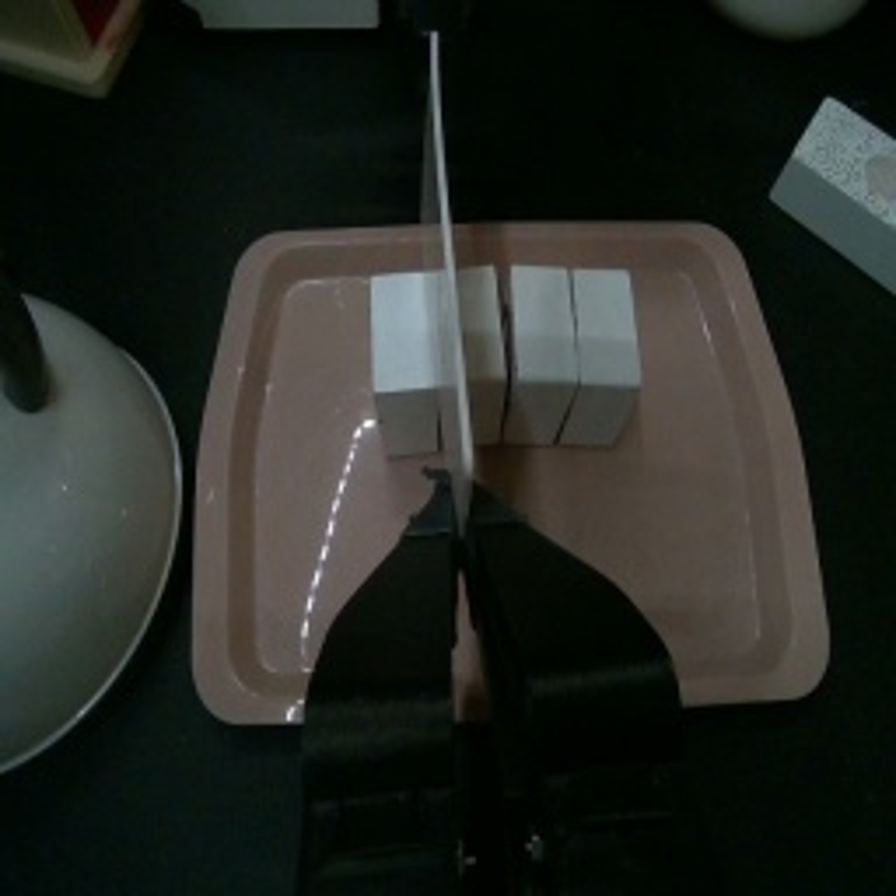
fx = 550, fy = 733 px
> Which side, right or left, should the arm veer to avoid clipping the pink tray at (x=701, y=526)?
Left
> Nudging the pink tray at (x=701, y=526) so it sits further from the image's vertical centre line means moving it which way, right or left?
Right
